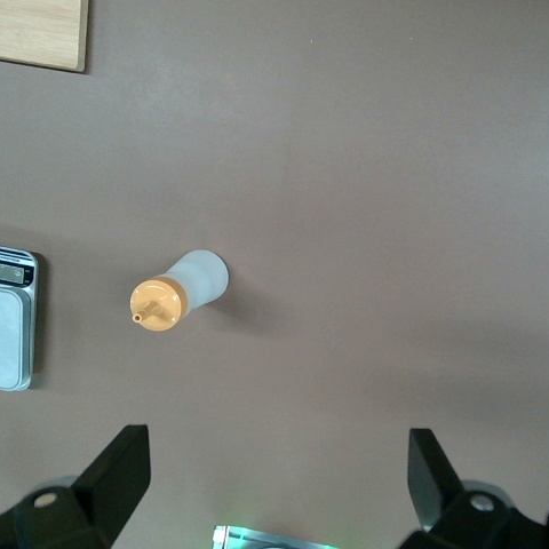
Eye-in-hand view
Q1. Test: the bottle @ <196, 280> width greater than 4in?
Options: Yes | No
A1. No

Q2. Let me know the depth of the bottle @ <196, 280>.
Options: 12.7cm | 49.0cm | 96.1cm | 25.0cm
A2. 49.0cm

